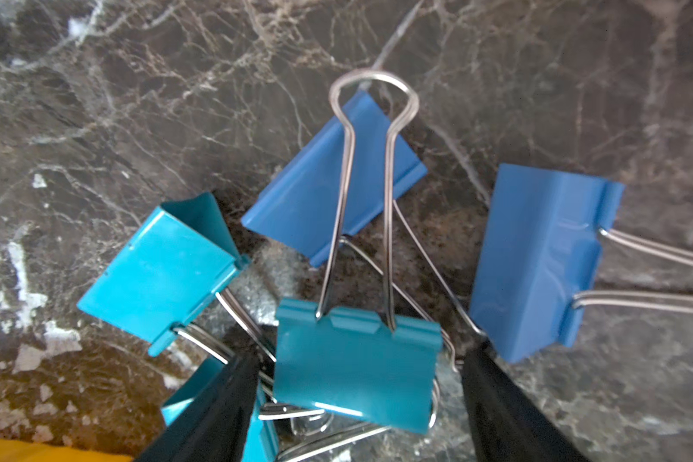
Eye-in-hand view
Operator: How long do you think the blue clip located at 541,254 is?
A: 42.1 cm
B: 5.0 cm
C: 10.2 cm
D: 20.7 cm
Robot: B
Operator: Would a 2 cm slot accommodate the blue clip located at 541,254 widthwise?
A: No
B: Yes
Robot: A
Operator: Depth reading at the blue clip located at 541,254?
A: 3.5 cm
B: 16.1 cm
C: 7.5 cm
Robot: C
